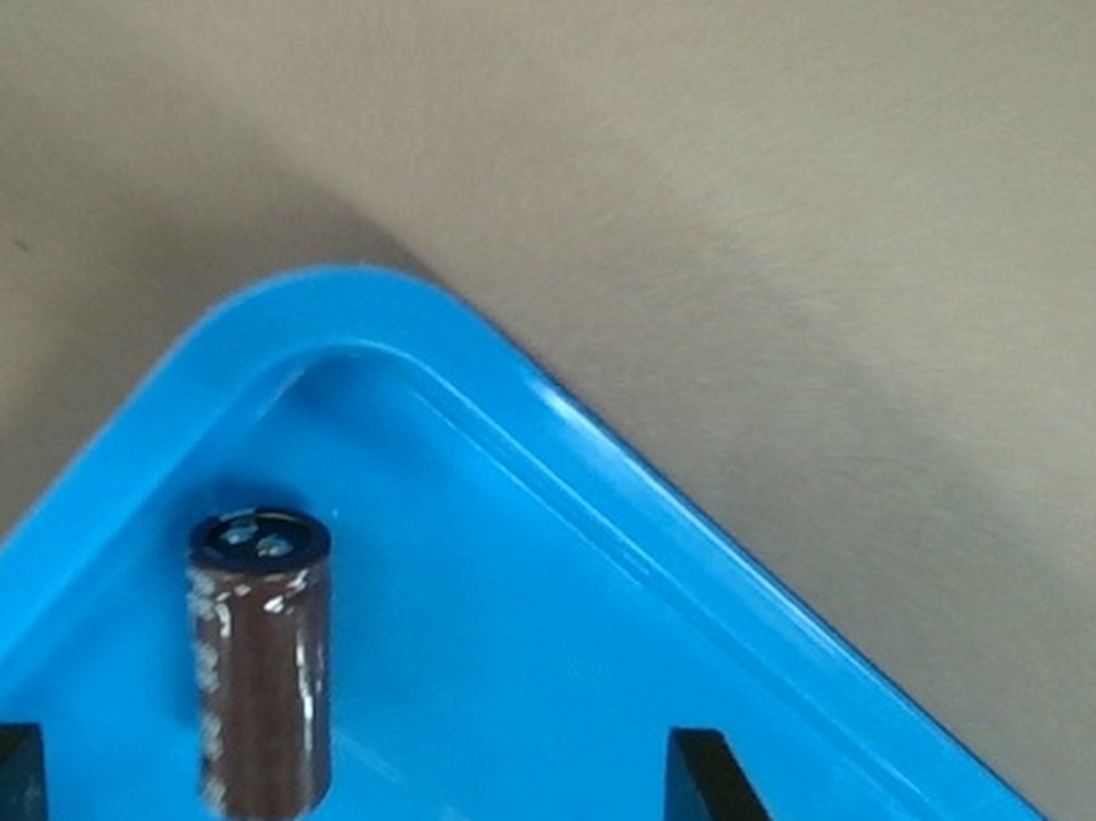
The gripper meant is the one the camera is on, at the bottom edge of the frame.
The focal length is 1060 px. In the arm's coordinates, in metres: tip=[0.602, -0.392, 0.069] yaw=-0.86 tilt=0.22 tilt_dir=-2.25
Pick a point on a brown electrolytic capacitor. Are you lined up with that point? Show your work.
Brown electrolytic capacitor: at (262, 664)
Spot straight below the gripper: (360, 569)
Offset right in the picture ≈ -0.019 m
Offset up in the picture ≈ -0.005 m
Picture right, in the arm's axes = (cos(yaw), sin(yaw)) = (cos(-0.86), sin(-0.86)) = (0.652, -0.758)
Picture up, in the arm's axes = (-sin(yaw), cos(yaw)) = (0.758, 0.652)
Move = offset right * picture right + offset up * picture up = -0.019 * (0.652, -0.758) + (-0.005) * (0.758, 0.652) = (-0.016, 0.011) m
Target = tip + move = (0.602, -0.392) + (-0.016, 0.011) = (0.586, -0.381) m
Distance to move = sqrt((-0.016)^2 + 0.011^2) = 0.019 m
Lined up (within 0.02 m)? 0.019 < 0.02, so yes
